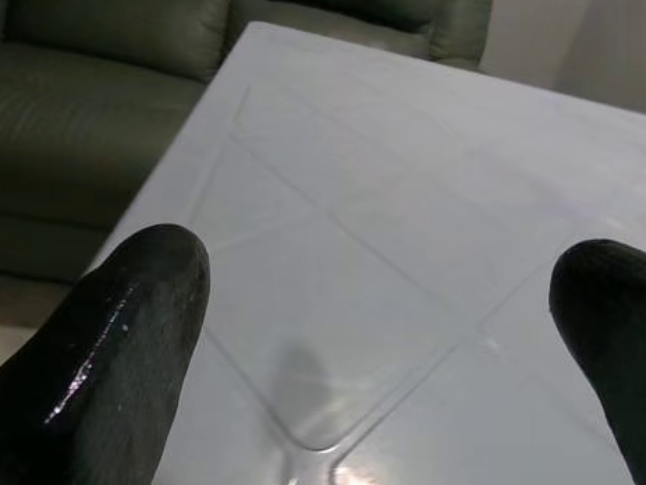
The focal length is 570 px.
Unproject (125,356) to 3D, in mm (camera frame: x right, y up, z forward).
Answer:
(-23, -13, 69)

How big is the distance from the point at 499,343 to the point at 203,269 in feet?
0.616

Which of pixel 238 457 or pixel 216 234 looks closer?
pixel 238 457

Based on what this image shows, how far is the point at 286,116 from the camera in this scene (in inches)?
17.00

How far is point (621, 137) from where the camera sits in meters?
0.626

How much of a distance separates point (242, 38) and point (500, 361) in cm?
47.5

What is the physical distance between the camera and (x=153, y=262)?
84 mm

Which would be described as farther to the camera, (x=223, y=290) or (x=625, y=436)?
(x=223, y=290)

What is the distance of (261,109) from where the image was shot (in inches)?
16.92

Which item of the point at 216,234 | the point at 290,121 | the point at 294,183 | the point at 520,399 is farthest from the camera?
the point at 290,121

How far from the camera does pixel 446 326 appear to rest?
0.840ft

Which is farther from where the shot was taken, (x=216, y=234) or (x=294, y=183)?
(x=294, y=183)

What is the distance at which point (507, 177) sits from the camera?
0.432 m

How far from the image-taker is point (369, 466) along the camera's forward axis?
18.6cm

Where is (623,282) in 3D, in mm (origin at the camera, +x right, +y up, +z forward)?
(44, -6, 81)

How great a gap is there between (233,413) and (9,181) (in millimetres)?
864

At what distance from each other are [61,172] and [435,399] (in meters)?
0.836

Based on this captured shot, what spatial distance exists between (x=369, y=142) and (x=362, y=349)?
0.228m

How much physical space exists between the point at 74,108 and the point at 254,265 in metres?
0.818

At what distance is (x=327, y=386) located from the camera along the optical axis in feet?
0.688

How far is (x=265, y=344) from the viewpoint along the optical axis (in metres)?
0.219

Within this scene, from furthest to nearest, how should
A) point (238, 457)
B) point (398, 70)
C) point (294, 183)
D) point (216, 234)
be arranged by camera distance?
point (398, 70)
point (294, 183)
point (216, 234)
point (238, 457)

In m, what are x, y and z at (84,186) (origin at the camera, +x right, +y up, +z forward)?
(-0.381, 0.091, 0.908)
